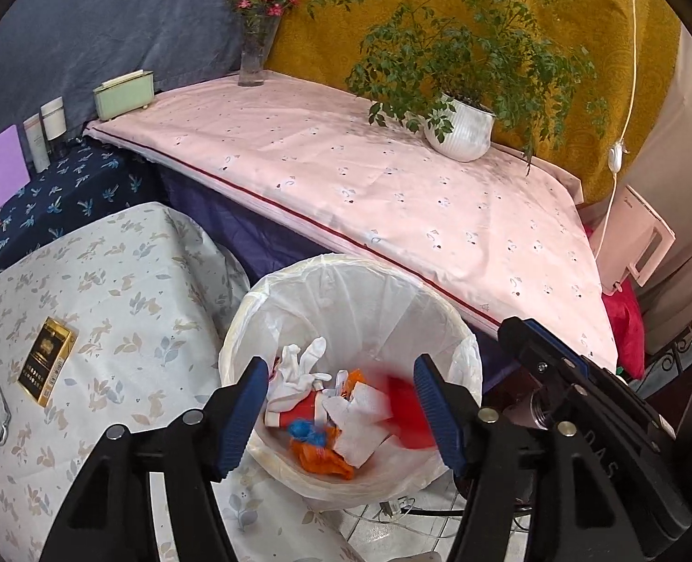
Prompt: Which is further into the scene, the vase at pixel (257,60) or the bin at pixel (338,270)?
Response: the vase

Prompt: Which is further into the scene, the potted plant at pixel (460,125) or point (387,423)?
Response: the potted plant at pixel (460,125)

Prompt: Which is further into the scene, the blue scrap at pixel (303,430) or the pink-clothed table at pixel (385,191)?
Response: the pink-clothed table

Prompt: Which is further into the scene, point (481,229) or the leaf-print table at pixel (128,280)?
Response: point (481,229)

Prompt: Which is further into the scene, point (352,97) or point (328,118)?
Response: point (352,97)

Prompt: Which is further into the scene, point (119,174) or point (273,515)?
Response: point (119,174)

